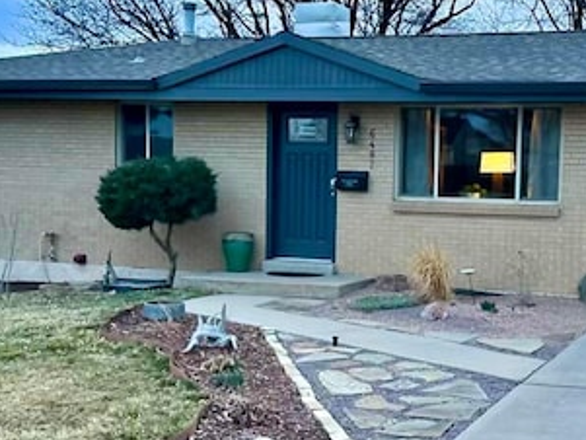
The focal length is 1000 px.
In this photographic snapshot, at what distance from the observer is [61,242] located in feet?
46.8

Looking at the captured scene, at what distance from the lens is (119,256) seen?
14.0 m

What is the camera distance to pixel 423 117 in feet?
40.2

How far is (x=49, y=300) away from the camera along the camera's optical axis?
37.8 ft

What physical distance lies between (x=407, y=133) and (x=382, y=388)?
5.98 metres

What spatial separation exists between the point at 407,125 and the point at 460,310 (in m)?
3.10

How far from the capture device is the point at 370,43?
14.8 m

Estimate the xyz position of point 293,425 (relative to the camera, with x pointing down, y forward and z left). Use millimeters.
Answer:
(1227, 5938, -1)

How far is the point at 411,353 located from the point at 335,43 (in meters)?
7.46

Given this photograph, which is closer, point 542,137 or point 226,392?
point 226,392

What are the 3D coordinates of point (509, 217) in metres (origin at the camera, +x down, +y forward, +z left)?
(-0.04, 11.63, -2.56)

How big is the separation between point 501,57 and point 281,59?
292 cm

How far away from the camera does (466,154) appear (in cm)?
1204

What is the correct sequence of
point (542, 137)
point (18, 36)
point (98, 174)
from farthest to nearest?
1. point (18, 36)
2. point (98, 174)
3. point (542, 137)

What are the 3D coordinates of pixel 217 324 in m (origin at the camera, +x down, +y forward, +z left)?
(0.84, 8.12, 0.61)

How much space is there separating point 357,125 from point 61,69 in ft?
15.7

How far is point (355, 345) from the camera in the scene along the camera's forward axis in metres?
8.38

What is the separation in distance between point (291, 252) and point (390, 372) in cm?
582

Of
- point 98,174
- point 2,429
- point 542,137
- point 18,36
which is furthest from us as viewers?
point 18,36

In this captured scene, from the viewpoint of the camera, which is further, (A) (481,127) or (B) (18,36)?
(B) (18,36)

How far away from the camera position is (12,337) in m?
8.85

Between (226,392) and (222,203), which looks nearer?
(226,392)

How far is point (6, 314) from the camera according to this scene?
34.0 ft
